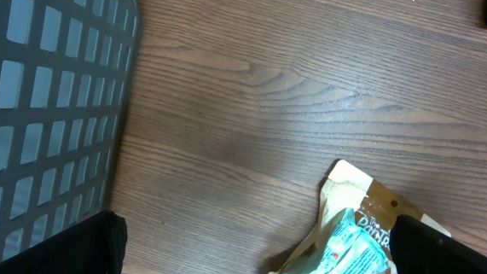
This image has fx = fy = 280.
offset to the black plastic basket at (49, 77), gripper frame: 13.4 centimeters to the left, 2.4 centimeters up and 10.5 centimeters forward
